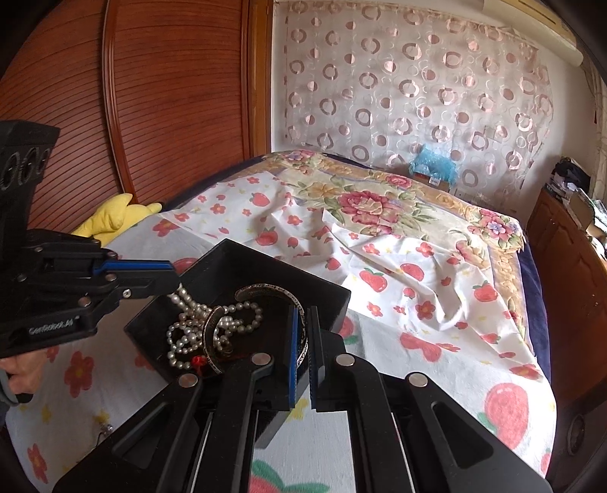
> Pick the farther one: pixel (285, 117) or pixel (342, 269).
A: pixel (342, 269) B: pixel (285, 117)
B
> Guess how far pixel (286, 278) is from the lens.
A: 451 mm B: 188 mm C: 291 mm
B
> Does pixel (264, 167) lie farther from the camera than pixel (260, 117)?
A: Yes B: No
B
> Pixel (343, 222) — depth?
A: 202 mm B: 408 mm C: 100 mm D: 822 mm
D
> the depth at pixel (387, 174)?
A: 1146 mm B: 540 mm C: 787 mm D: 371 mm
A
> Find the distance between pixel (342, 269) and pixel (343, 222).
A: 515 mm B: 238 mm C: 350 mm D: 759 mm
C
